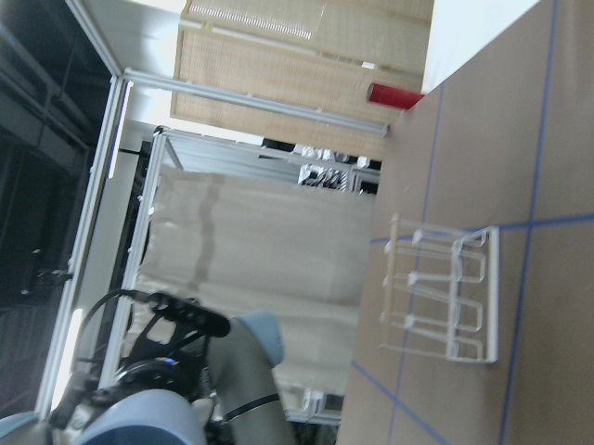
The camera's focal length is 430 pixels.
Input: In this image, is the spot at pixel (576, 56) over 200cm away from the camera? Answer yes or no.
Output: No
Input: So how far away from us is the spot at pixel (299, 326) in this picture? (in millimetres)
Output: The camera is 1920mm from the spot at pixel (299, 326).
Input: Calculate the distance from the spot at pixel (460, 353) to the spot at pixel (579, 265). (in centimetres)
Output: The distance is about 31.3cm.
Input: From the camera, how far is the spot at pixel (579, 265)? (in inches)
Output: I'd estimate 22.7in.
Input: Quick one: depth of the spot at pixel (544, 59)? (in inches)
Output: I'd estimate 28.4in.
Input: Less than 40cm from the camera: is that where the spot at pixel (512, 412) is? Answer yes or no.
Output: No
